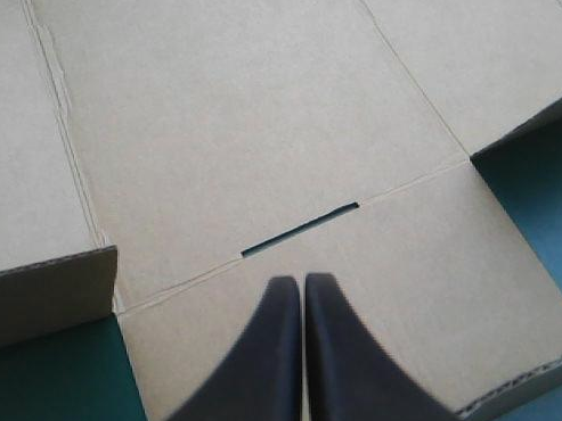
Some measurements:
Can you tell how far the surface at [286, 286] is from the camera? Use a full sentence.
The surface at [286, 286] lies at roughly 11.1 cm from the camera.
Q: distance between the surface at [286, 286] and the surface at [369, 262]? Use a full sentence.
A string stretched from the surface at [286, 286] to the surface at [369, 262] would measure 13.9 cm.
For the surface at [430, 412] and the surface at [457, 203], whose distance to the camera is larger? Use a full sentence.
In terms of distance to the camera, between the surface at [430, 412] and the surface at [457, 203] the larger belongs to the surface at [457, 203].
